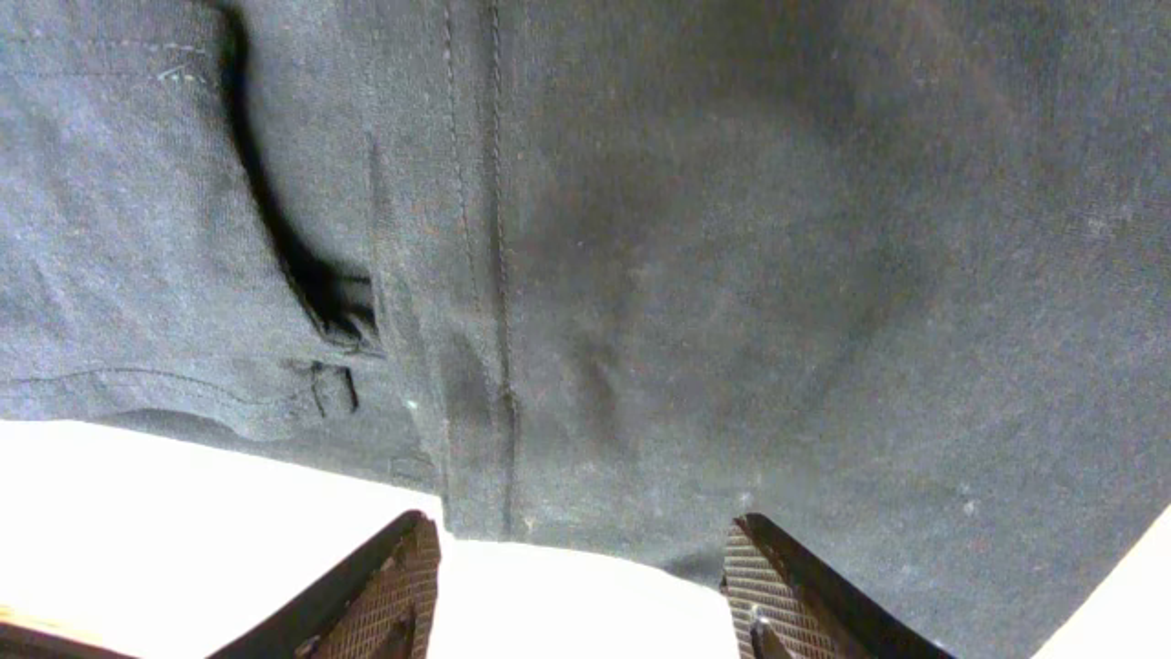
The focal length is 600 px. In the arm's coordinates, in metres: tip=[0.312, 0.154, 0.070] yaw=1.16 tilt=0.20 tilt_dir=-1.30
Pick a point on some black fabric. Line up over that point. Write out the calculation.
Black fabric: pixel (714, 257)
Where the gripper would land: (622, 325)
Gap right in the image ≈ 0.021 m
Gap up in the image ≈ 0.020 m
Image right, in the arm's axes = (cos(yaw), sin(yaw)) = (cos(1.16), sin(1.16)) = (0.399, 0.917)
Image up, in the arm's axes = (-sin(yaw), cos(yaw)) = (-0.917, 0.399)
Move = gap right * image right + gap up * image up = 0.021 * (0.399, 0.917) + 0.020 * (-0.917, 0.399) = (-0.010, 0.027) m
Target = tip + move = (0.312, 0.154) + (-0.010, 0.027) = (0.302, 0.181) m
Length of the move = sqrt((-0.010)^2 + 0.027^2) = 0.029 m
Lined up before moving (within 0.02 m)? 0.029 >= 0.02, so no
